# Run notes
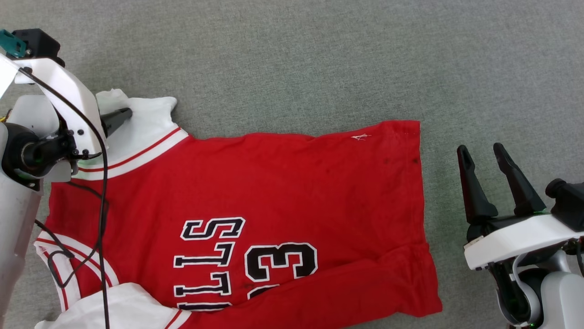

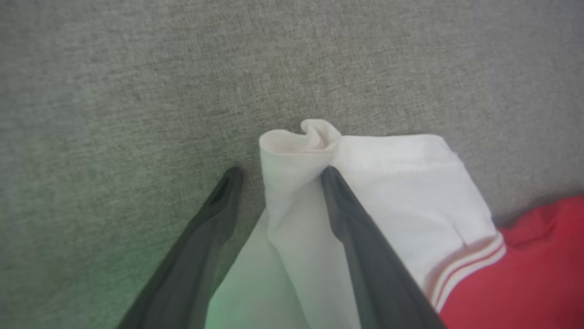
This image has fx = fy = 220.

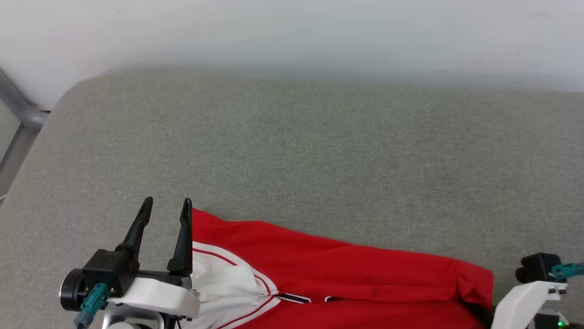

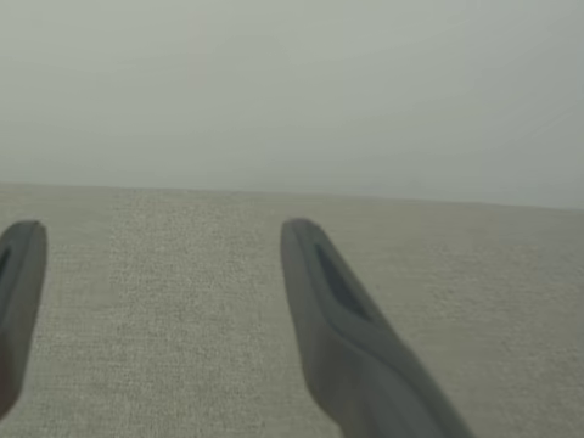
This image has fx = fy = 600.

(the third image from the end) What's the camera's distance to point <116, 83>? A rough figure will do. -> The estimated depth of point <116, 83> from the camera is 0.08 metres.
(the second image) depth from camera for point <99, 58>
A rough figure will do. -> Measured from the camera, point <99, 58> is 0.08 metres away.
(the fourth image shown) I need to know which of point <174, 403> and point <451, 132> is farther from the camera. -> Out of point <174, 403> and point <451, 132>, the one further from the camera is point <451, 132>.
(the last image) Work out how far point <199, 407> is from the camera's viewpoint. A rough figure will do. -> Point <199, 407> is at a depth of 0.28 metres.
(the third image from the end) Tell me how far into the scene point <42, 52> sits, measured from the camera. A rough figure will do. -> Point <42, 52> appears at a camera distance of 0.07 metres.
